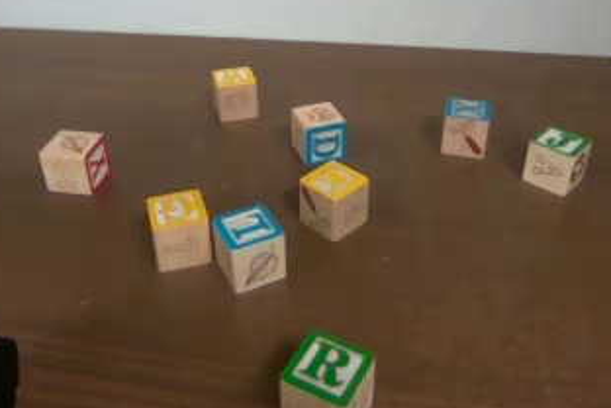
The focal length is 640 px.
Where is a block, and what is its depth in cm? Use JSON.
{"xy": [329, 371], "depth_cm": 25.8}
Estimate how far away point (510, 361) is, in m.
0.299
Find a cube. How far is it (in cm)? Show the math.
Position in the image: (247, 228)
Edges: (239, 210), (261, 285)
Apparent size = √((261 − 239)² + (285 − 210)²) = 78 px
Real size ≈ 4.1 cm
Distance = focal length × real size ÷ apparent size = 640 × 4.1 ÷ 78 = 33.6 cm
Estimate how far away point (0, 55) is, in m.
0.606
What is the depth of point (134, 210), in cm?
39.8
